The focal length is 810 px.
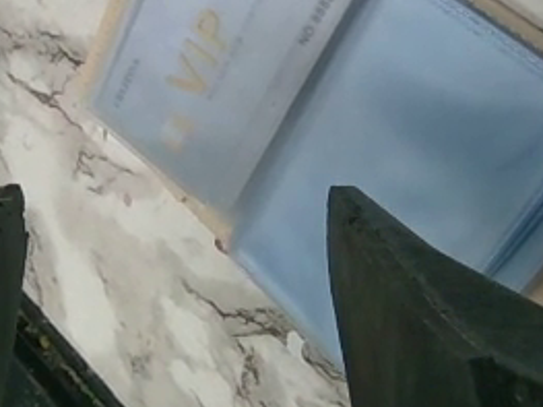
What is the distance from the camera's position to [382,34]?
7.57 inches

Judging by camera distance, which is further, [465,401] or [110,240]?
[110,240]

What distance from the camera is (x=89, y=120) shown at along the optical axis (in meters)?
0.278

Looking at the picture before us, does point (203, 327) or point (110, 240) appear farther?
point (110, 240)

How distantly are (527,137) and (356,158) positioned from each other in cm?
4.4

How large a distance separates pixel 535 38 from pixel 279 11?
0.064 metres

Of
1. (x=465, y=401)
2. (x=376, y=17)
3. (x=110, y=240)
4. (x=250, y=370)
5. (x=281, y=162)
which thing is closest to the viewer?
(x=465, y=401)

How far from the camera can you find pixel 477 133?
0.183 m

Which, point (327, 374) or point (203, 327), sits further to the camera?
point (203, 327)

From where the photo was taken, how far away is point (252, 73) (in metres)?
0.217

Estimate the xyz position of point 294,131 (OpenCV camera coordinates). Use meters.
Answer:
(0.006, -0.019, 0.215)

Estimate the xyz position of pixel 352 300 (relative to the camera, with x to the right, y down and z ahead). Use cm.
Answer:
(1.1, 1.4, 12.0)

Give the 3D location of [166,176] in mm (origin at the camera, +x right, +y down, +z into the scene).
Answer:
(-32, -8, 245)

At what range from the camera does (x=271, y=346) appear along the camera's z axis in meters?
0.247

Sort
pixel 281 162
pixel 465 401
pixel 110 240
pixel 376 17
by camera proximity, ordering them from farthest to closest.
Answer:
pixel 110 240 > pixel 281 162 > pixel 376 17 > pixel 465 401

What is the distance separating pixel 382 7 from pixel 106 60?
0.094 m

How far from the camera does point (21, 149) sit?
12.04 inches

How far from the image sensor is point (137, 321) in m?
0.282

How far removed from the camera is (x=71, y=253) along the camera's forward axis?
299mm

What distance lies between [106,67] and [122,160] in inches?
1.52

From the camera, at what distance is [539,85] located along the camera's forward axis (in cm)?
17.3

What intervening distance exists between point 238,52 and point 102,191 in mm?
89

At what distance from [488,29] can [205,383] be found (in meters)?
0.148
